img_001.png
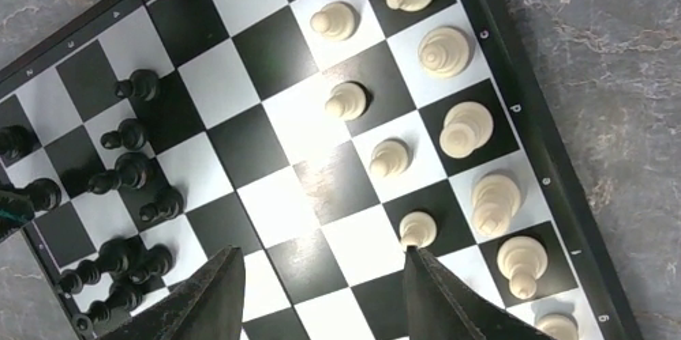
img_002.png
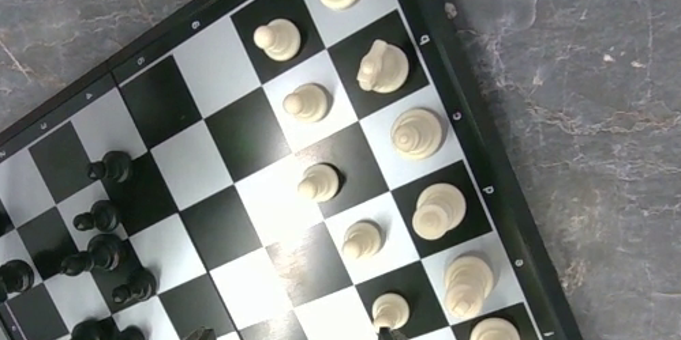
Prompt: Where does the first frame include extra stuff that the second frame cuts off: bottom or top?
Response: bottom

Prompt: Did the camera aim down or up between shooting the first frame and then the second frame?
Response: up

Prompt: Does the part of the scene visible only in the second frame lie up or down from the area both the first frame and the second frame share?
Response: up

